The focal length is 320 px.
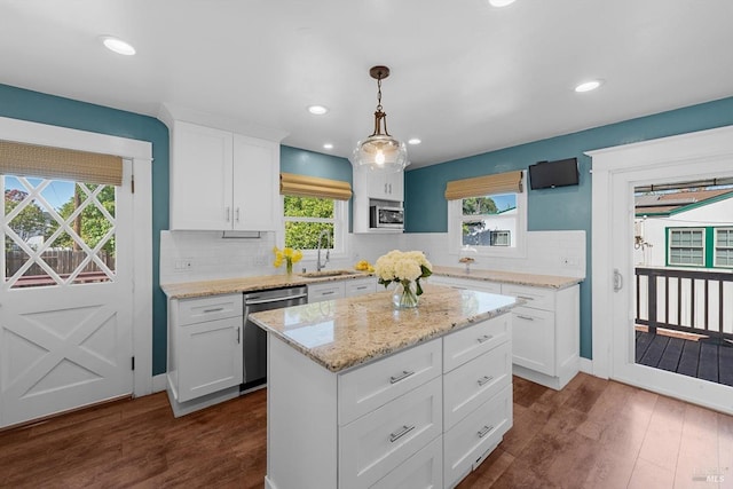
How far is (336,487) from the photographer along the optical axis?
1.21 m

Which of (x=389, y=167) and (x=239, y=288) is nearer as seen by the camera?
(x=389, y=167)

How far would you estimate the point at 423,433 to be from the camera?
149 centimetres

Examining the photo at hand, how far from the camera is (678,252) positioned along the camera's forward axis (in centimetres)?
321

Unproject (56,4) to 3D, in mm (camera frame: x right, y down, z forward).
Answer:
(-1437, -1116, 1485)

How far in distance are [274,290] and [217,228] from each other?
766 mm

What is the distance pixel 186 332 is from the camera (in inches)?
96.9

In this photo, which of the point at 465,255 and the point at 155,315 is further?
the point at 465,255

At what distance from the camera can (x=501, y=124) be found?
3.06 m

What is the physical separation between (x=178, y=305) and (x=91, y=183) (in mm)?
1241

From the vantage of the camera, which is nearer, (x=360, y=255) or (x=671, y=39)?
(x=671, y=39)

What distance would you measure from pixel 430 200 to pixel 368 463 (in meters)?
3.89

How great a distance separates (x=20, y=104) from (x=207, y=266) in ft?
5.72

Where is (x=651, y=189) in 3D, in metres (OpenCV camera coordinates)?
(2.60, -0.50, 2.92)

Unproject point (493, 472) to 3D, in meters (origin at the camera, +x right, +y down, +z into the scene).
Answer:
(0.74, 1.33, 1.87)

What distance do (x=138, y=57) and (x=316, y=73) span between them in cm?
106

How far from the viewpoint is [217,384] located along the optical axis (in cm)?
260

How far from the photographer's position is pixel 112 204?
2.69m

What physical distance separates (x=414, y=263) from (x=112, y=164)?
102 inches

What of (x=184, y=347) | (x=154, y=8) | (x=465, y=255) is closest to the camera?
(x=154, y=8)

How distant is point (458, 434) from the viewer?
169cm

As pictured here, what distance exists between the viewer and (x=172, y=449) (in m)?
2.07

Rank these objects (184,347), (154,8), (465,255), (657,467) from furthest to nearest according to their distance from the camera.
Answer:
1. (465,255)
2. (184,347)
3. (657,467)
4. (154,8)
